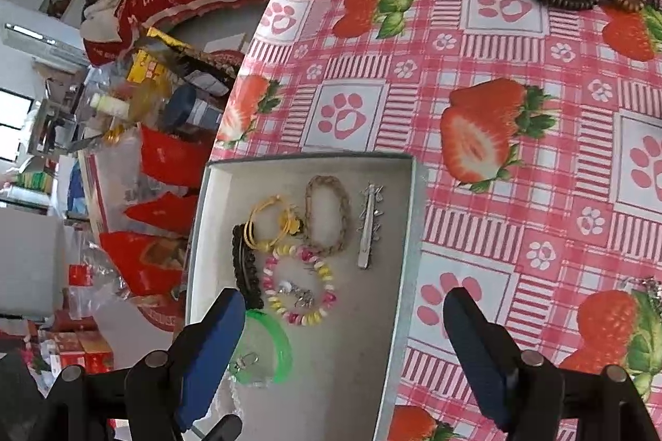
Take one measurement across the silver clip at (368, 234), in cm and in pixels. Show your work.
Actual span ≈ 6.2 cm
Opposite edges: (365, 268), (373, 184)
Apparent span = √((373 - 365)² + (268 - 184)²) = 84 px
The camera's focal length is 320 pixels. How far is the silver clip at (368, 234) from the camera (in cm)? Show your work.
Distance = focal length · actual span / apparent span = 320 · 6.2 / 84 = 23.6 cm
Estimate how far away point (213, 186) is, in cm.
31.1
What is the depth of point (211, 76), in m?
0.617
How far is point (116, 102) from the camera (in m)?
0.709
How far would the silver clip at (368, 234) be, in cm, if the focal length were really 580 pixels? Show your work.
Distance = focal length · actual span / apparent span = 580 · 6.2 / 84 = 42.8 cm
